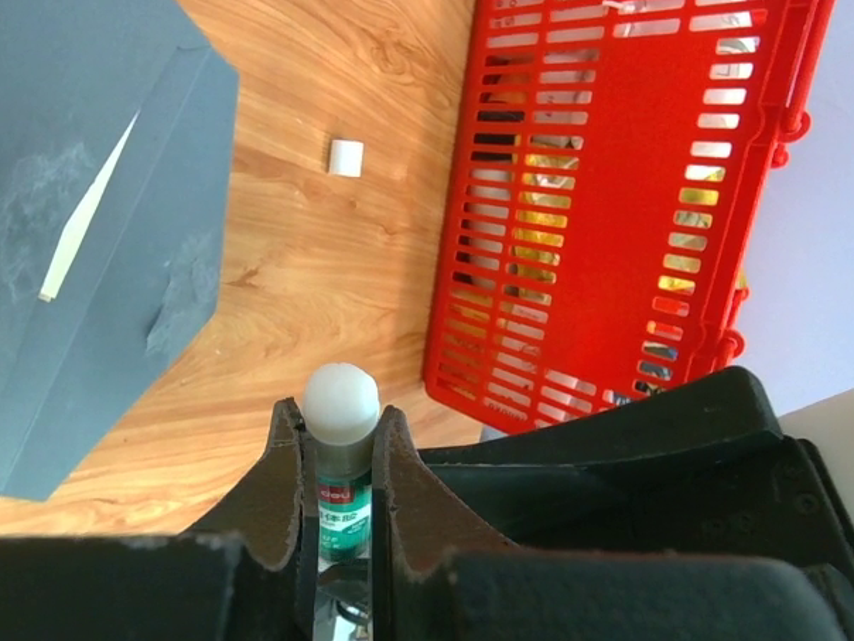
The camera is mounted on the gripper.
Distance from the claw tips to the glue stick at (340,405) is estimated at 3.3 centimeters.
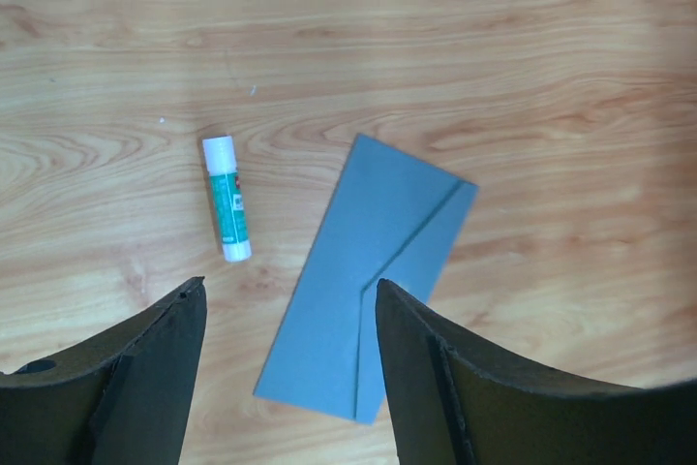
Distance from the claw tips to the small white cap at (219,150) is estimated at 15.0 centimeters.
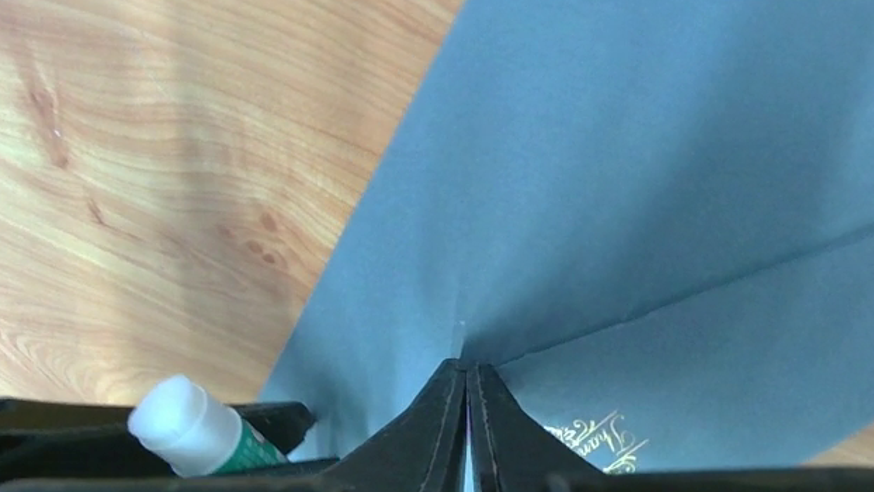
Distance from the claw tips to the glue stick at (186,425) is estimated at 6.2 centimeters.
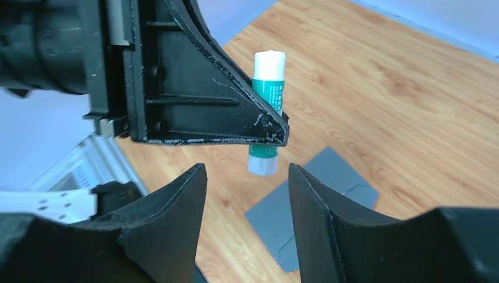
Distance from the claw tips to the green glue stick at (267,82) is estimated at 5.3 centimeters.
